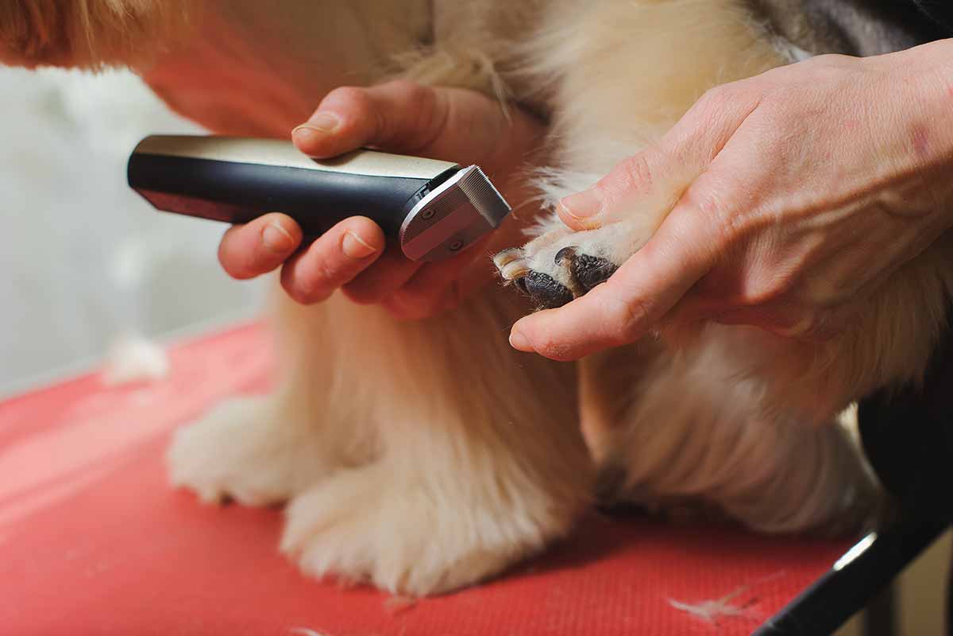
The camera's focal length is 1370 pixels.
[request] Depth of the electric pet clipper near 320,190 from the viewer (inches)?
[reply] 21.2
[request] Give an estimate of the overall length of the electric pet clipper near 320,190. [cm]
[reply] 15.0
